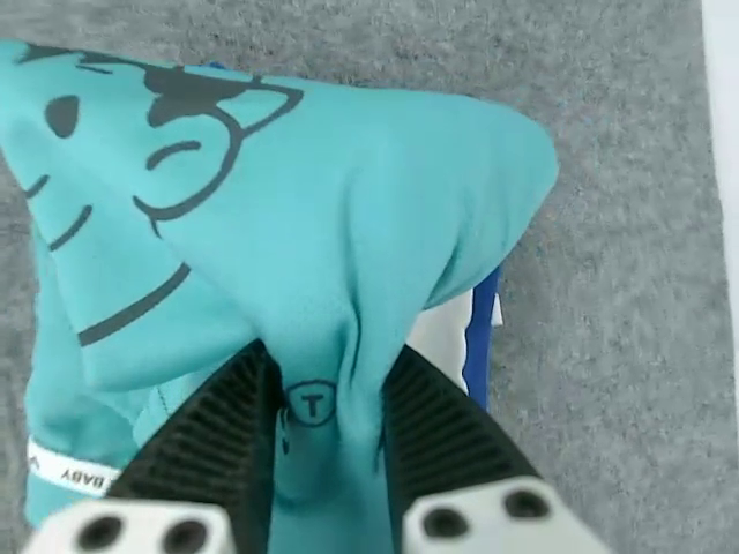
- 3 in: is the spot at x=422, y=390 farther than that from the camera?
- yes
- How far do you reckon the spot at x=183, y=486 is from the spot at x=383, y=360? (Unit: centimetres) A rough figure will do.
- approximately 5 cm
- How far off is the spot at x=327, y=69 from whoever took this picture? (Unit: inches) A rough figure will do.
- approximately 10 in
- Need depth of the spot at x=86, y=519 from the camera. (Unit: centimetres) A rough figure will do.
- approximately 7 cm
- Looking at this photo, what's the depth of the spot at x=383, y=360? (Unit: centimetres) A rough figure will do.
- approximately 12 cm
